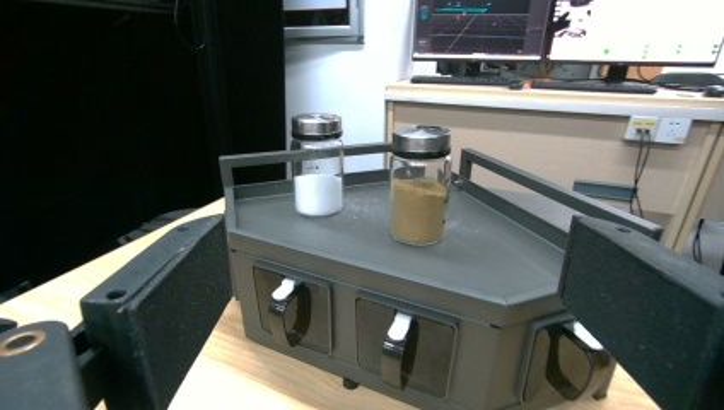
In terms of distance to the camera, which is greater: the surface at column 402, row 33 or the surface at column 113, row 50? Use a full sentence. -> Of the surface at column 402, row 33 and the surface at column 113, row 50, the one sitting further away is the surface at column 402, row 33.
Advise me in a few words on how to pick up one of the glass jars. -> Grip its body gently, keeping it upright.
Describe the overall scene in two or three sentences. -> Two glass jars with metal lids stand on a dark grey rack with small compartments along its front, set on a light wooden table. One jar holds a white substance and the other a brown powder, and black gripper jaws reach in from both sides. Behind them is a desk with monitors and keyboards.
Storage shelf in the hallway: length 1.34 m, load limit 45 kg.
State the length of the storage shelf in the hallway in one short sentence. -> The storage shelf is 1.34 m long.
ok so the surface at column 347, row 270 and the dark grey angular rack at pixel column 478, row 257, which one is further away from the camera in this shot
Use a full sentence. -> Ranking the surface at column 347, row 270 and the dark grey angular rack at pixel column 478, row 257 by depth, the farther comes out as the dark grey angular rack at pixel column 478, row 257.
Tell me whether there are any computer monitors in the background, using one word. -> Yes
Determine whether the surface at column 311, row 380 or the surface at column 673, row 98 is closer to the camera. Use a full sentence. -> Of the surface at column 311, row 380 and the surface at column 673, row 98, the shallower in depth is the surface at column 311, row 380.
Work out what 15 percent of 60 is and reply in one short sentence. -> 15 percent of 60 is 9.
